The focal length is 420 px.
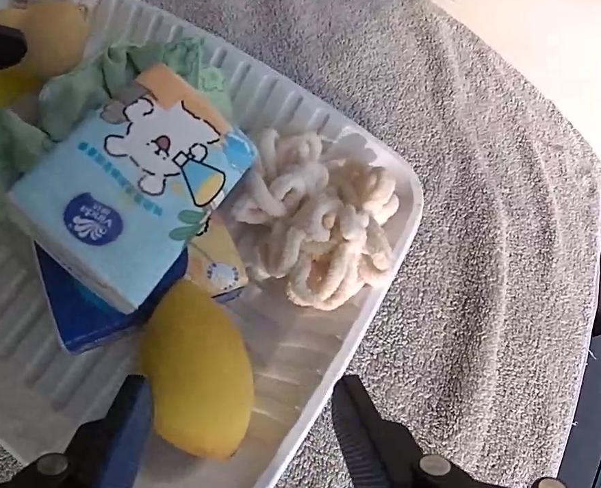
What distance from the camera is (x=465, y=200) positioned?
247 mm

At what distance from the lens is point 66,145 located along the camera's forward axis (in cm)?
11.1

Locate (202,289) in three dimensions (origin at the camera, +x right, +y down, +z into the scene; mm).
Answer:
(-34, 16, 145)

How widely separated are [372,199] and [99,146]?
0.106 meters

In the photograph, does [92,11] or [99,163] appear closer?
[99,163]

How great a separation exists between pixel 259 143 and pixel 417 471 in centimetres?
13.0

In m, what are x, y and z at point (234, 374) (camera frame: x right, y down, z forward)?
(-0.021, 0.042, 0.129)

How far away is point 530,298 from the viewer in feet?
0.784

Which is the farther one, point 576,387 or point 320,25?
point 320,25

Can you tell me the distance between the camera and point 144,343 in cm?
12.8

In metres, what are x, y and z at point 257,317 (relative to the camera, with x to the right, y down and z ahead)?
(-0.018, 0.031, 0.175)

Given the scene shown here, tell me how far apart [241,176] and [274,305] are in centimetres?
5.8

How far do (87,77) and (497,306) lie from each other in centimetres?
23.6

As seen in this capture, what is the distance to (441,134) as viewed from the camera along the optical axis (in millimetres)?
268

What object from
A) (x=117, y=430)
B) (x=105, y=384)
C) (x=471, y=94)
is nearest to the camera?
(x=117, y=430)

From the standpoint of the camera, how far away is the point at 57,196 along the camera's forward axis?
4.15 inches

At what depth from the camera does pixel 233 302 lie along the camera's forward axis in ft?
0.573

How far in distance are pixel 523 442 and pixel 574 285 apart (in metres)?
0.125

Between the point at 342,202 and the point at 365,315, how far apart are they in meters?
0.044

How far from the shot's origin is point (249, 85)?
201 millimetres

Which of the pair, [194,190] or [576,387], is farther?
[576,387]

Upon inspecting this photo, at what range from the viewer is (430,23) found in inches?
12.79

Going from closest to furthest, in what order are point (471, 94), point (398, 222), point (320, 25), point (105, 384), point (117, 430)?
point (117, 430), point (105, 384), point (398, 222), point (320, 25), point (471, 94)
